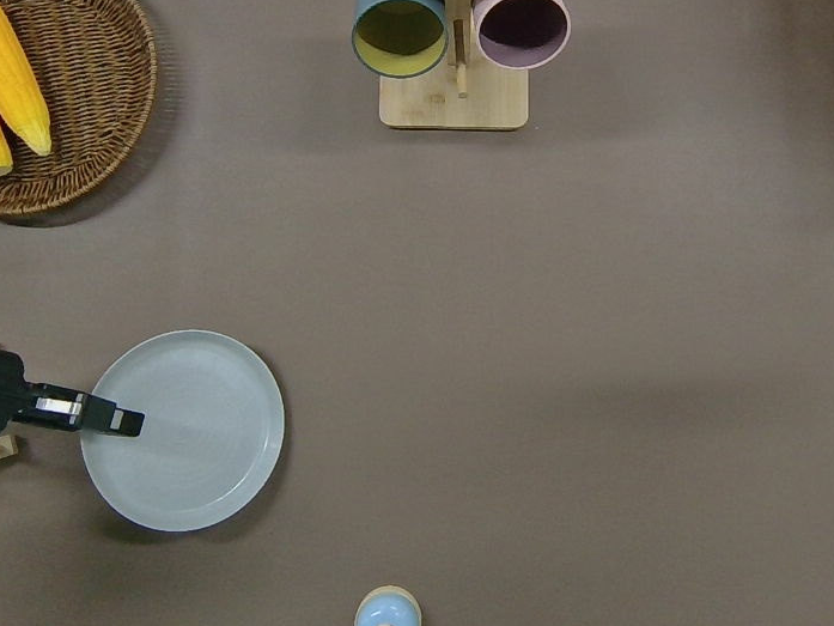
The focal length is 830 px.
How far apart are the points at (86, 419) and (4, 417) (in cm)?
6.0
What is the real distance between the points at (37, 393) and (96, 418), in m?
0.05
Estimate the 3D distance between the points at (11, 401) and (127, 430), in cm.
12.5
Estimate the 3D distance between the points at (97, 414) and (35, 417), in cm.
4.7
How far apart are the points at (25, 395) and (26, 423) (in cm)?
3.6
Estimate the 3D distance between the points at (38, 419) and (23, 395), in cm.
3.7
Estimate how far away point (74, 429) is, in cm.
72.3
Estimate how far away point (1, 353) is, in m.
0.68
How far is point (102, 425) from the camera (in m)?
0.72
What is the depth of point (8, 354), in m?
0.68
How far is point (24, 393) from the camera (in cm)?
67.4
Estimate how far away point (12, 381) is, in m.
0.67
